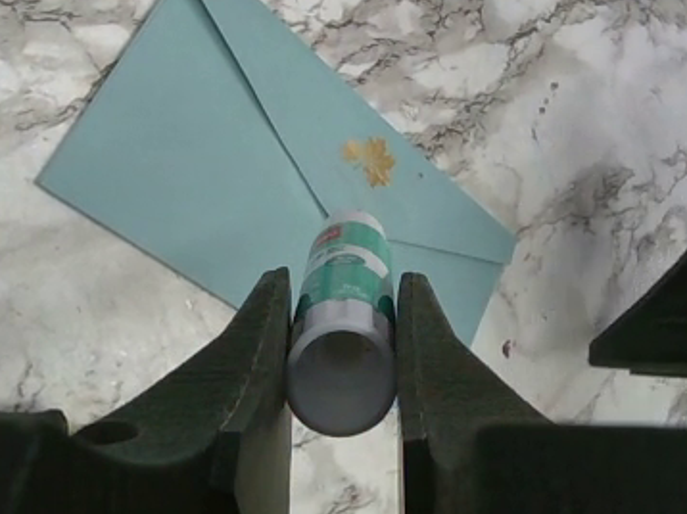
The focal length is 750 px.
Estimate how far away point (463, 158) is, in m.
0.390
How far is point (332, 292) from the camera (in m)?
0.124
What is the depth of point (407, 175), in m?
0.357
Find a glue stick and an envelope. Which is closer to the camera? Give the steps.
Glue stick: at (342, 353), depth ≈ 10.5 cm
Envelope: at (213, 152), depth ≈ 29.0 cm
Comparison: 10.5 < 29.0
Closer to the camera: glue stick
